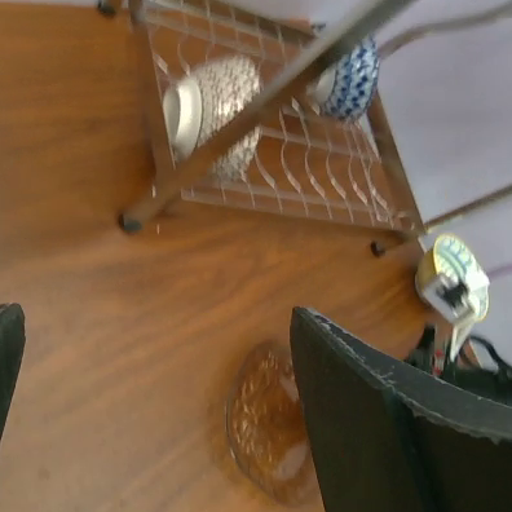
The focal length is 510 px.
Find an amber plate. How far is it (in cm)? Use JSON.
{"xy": [263, 410], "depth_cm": 49.1}
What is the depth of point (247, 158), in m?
0.45
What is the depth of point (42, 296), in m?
0.41
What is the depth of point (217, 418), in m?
0.46
